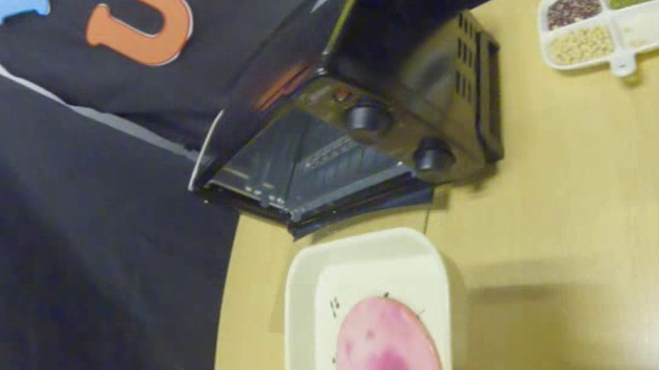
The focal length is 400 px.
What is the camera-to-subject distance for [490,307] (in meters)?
0.277

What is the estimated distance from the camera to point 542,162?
0.977ft

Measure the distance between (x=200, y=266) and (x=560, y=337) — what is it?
1205 millimetres

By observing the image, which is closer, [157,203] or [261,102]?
[261,102]

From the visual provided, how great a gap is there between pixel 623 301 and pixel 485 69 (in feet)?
0.984

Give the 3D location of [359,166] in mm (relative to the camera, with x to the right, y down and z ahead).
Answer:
(33, -23, 431)

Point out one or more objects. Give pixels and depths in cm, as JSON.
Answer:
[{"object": "food tray", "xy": [312, 313], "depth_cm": 23.5}]

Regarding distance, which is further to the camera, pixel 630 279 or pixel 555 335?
pixel 555 335

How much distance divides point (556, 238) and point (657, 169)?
10.1 centimetres

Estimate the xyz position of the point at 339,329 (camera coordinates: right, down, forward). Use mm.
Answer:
(2, 94, 213)

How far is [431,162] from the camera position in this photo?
307mm

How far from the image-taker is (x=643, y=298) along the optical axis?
0.583 feet

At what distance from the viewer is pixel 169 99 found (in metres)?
0.854

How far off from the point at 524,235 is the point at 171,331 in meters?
1.221

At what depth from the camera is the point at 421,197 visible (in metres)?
0.363

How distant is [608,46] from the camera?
26.9cm

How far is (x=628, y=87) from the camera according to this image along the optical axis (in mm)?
250

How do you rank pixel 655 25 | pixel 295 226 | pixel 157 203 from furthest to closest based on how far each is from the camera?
pixel 157 203 → pixel 295 226 → pixel 655 25
